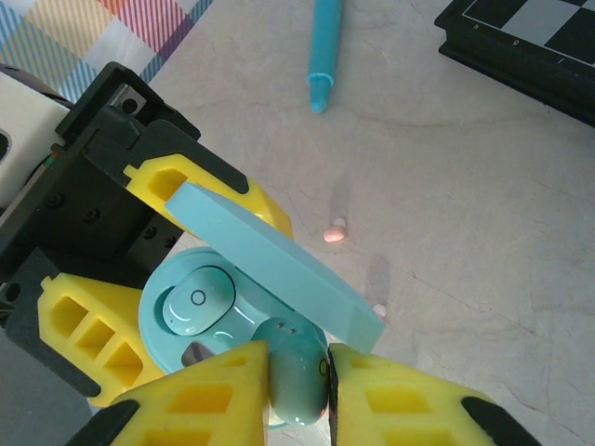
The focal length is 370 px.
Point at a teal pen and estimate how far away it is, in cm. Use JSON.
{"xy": [321, 70], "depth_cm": 41.2}
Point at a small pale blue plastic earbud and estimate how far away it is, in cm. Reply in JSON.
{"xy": [203, 296], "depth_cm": 10.0}
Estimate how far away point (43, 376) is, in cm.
51.9
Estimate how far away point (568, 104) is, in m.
0.306
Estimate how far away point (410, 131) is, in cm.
37.2
